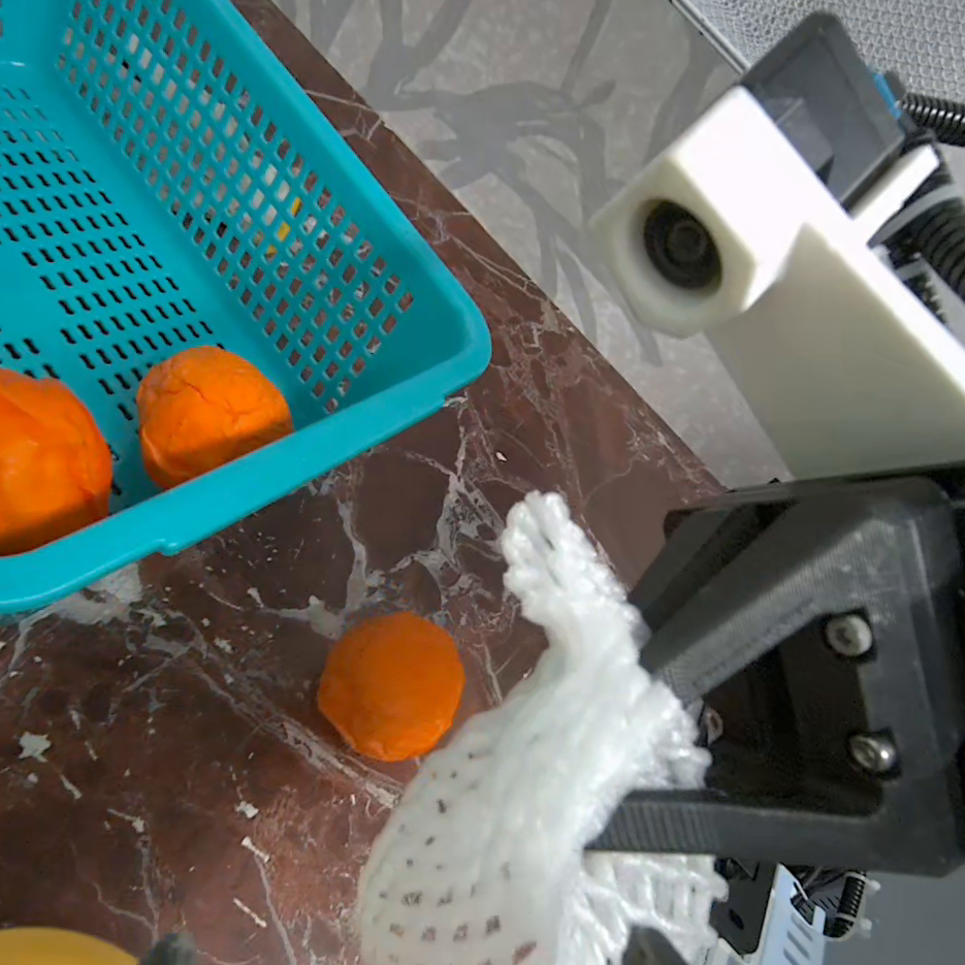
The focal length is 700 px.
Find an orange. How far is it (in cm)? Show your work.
Pixel: (394, 677)
Edge pixels: (368, 756), (415, 615)
Apparent size = √((415 - 368)² + (756 - 615)²) = 149 px
True size ≈ 5.8 cm
Depth = focal length × true size / apparent size = 700 × 5.8 / 149 = 27.2 cm
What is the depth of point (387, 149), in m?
0.581
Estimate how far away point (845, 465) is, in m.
0.148
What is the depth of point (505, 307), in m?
0.555
